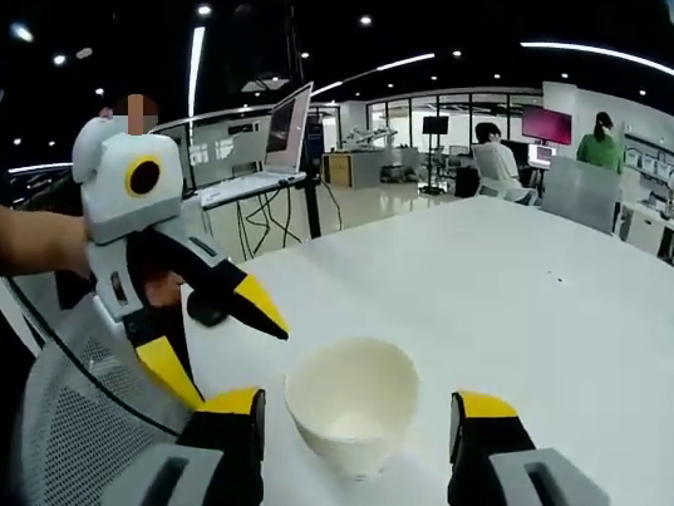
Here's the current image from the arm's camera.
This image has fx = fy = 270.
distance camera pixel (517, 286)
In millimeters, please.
382
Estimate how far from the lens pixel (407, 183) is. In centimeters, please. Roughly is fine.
502
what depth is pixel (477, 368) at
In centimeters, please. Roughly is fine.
25
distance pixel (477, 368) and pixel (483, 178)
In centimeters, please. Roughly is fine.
211
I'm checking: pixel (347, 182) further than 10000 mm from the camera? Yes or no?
no
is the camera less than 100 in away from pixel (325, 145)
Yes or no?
no
